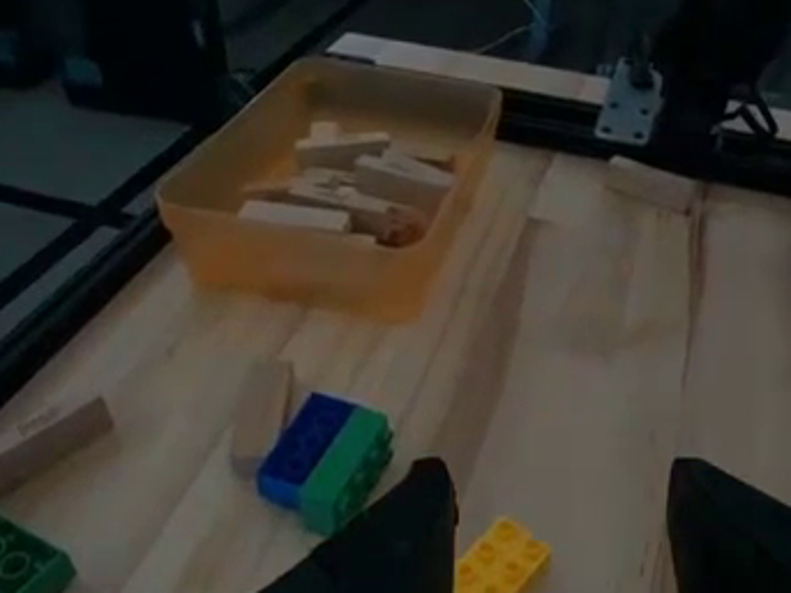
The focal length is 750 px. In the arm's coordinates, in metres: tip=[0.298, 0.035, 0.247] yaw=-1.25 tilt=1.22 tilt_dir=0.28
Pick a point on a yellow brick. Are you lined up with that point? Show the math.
Yellow brick: at (501, 582)
Going straight down, the gripper lands: below the image
Error right in the image ≈ 0.010 m
Error up in the image ≈ 0.135 m
Image right, in the arm's axes = (cos(yaw), sin(yaw)) = (cos(-1.25), sin(-1.25)) = (0.315, -0.949)
Image up, in the arm's axes = (-sin(yaw), cos(yaw)) = (0.949, 0.315)
Move = error right × image right + error up × image up = 0.010 × (0.315, -0.949) + 0.135 × (0.949, 0.315) = (0.131, 0.033) m
Target = tip + move = (0.298, 0.035) + (0.131, 0.033) = (0.429, 0.068) m
Distance to move = √(0.131² + 0.033²) = 0.135 m
Lined up (within 0.02 m)? 0.135 ≥ 0.02, so no
